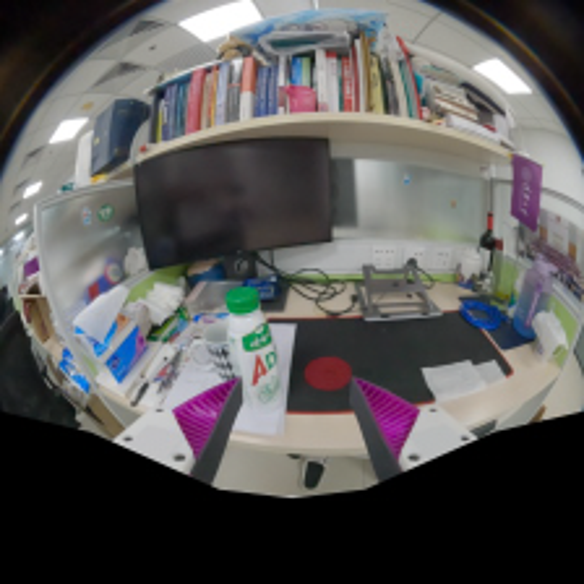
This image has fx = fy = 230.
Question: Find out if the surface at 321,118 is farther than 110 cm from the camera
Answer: no

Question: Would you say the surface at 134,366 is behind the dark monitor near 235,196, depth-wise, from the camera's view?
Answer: no

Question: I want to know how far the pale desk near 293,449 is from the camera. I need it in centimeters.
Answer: 30.6 cm

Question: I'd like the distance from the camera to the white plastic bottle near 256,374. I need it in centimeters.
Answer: 32.7 cm

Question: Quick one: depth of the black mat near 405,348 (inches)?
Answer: 19.6 in

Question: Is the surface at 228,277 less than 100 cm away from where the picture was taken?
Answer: yes

